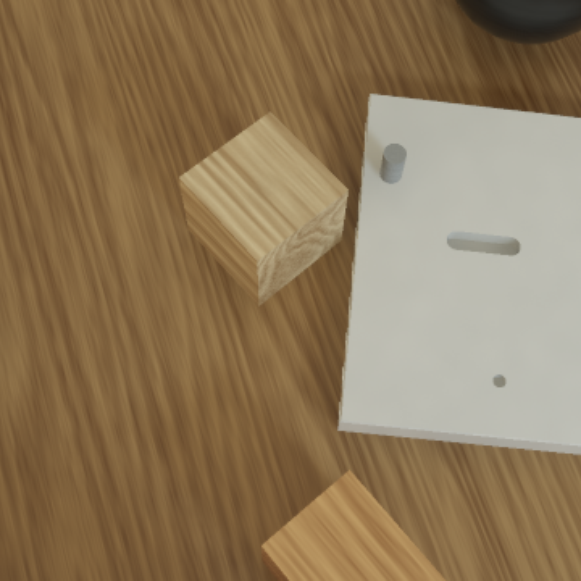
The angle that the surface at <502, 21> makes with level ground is 83 deg.
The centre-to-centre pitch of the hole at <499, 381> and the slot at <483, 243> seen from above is 4.8 cm.
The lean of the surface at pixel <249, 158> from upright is 90 deg.
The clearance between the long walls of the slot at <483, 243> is 0.7 cm.
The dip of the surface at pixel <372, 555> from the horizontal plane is 0 deg.
